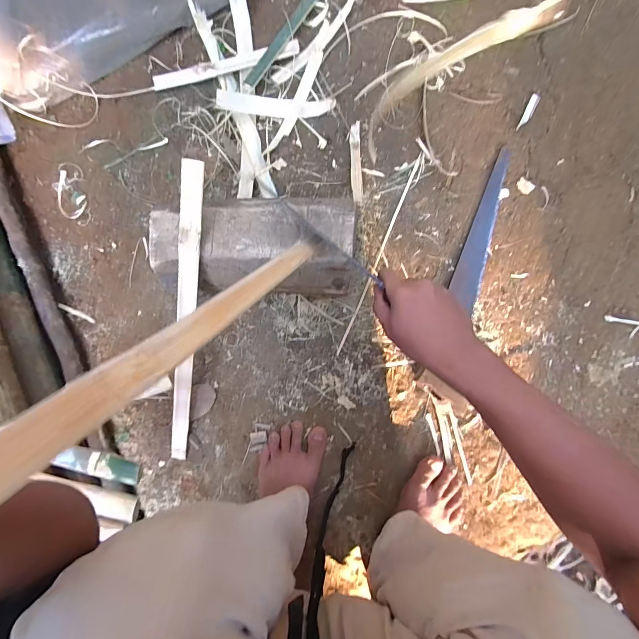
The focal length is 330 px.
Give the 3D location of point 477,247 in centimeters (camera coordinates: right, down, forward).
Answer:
(25.8, -11.8, 53.4)

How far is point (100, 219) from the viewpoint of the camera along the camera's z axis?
1.927 feet

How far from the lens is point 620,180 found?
20.76 inches

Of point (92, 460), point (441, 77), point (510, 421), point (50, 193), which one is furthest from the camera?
point (50, 193)

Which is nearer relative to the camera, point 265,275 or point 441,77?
point 265,275

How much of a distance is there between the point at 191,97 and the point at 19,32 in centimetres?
22.6

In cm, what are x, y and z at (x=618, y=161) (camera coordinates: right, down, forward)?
(48.2, -25.5, 52.7)

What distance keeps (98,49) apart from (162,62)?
0.307 feet

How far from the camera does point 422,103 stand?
0.537 metres

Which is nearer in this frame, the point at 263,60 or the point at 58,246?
the point at 263,60

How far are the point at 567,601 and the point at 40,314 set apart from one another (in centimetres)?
74.6

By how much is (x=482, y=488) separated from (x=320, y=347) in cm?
35.6

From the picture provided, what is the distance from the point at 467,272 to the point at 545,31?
0.407 metres

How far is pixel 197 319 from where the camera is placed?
0.216 metres

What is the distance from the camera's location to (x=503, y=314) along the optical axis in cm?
54.3

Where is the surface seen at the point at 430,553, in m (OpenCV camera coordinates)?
(0.122, 0.259, 0.361)

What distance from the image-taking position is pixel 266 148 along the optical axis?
54.9 centimetres

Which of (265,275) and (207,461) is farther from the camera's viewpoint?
(207,461)

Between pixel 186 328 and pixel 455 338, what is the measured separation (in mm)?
248

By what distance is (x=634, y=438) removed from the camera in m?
0.533

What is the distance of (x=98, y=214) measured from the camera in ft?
1.924

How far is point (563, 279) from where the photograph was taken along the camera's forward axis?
0.537 meters

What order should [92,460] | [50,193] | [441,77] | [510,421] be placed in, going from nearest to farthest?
[510,421] < [92,460] < [441,77] < [50,193]
